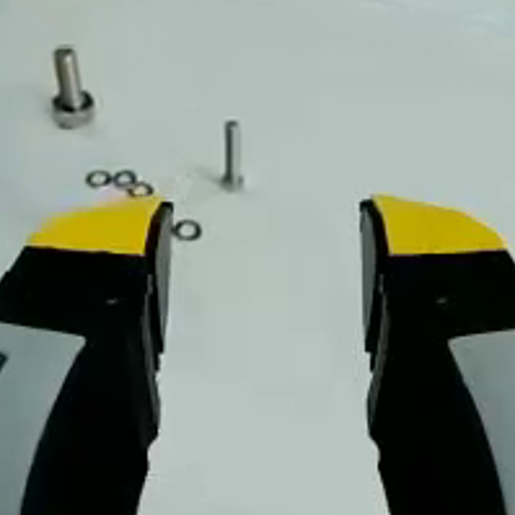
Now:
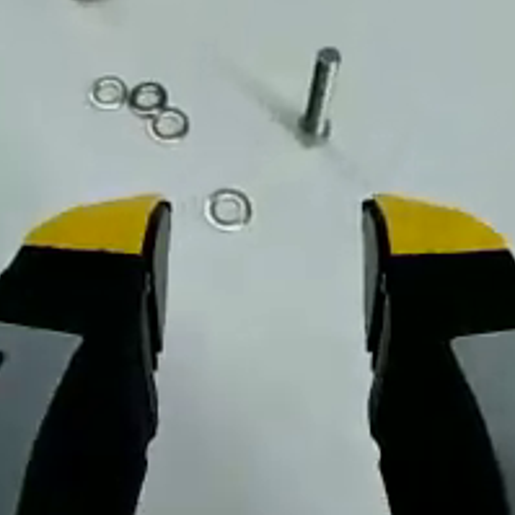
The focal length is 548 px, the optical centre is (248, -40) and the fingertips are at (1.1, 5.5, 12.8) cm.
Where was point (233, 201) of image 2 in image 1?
[189, 225]
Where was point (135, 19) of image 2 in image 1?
[110, 134]
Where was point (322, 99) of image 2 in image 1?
[233, 159]
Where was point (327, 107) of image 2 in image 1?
[238, 163]
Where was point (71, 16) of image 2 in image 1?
[60, 139]
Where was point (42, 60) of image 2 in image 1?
[39, 169]
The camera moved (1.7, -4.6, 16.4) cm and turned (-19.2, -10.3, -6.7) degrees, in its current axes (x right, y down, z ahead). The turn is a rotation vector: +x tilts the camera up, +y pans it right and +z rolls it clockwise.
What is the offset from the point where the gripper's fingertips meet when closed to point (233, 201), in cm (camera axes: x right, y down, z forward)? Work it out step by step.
Match in image 1: (189, 225)
Lens distortion: too large to triangulate
Depth: about 21.4 cm
Right of the camera: about -0.6 cm
Down from the camera: about 10.1 cm
From the fingertips = (right, down, depth) - fingertips = (-0.6, 10.1, 21.4) - (1.1, 5.5, 12.8) = (-1.7, 4.6, 8.6) cm
Is that point where the fingertips would close? no
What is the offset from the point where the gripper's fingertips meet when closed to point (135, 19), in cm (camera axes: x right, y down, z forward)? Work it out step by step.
Match in image 1: (110, 134)
Lens distortion: too large to triangulate
Depth: about 28.9 cm
Right of the camera: about -6.1 cm
Down from the camera: about 3.2 cm
From the fingertips = (right, down, depth) - fingertips = (-6.1, 3.2, 28.9) - (1.1, 5.5, 12.8) = (-7.2, -2.3, 16.1) cm
Is that point where the fingertips would close? no
